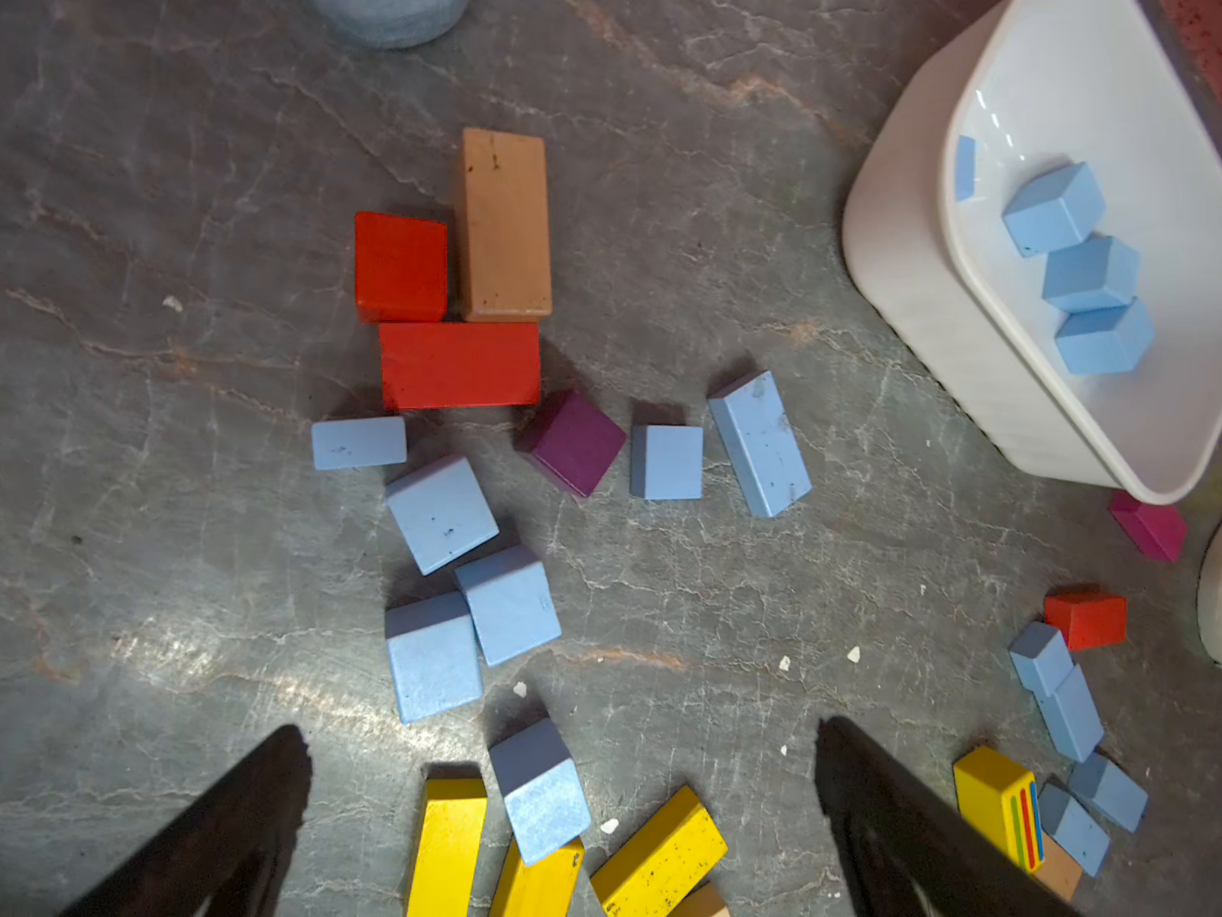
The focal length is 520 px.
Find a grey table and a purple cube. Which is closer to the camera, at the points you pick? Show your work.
Grey table: pixel (75, 477), depth ≈ 16.9 cm
Purple cube: pixel (573, 441), depth ≈ 19.4 cm
Comparison: 16.9 < 19.4
Closer: grey table
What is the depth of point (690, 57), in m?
0.236
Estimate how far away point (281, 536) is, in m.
0.189
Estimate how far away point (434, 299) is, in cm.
17.5
